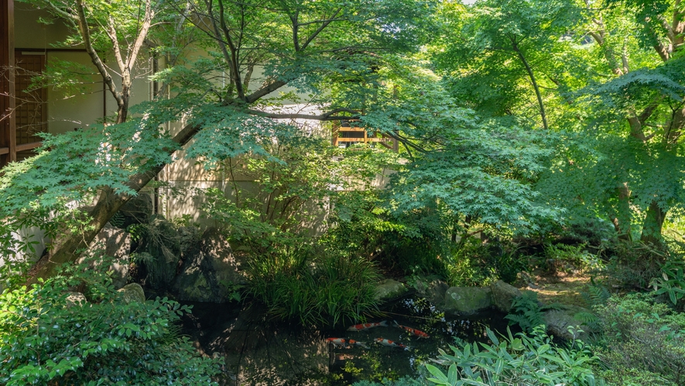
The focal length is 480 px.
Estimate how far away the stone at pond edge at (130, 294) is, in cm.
662.9
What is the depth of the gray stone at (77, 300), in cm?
525.8
